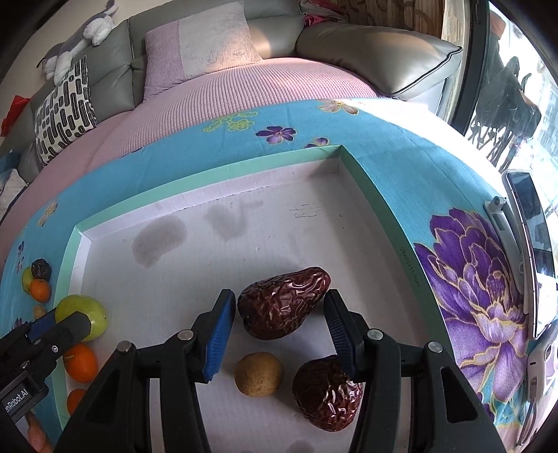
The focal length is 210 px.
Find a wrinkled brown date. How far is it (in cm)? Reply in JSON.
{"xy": [274, 305], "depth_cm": 9.9}
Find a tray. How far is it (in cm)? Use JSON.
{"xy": [157, 257], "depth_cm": 15.7}
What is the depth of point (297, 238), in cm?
15.3
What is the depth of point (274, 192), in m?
0.18
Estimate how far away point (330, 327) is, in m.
0.10
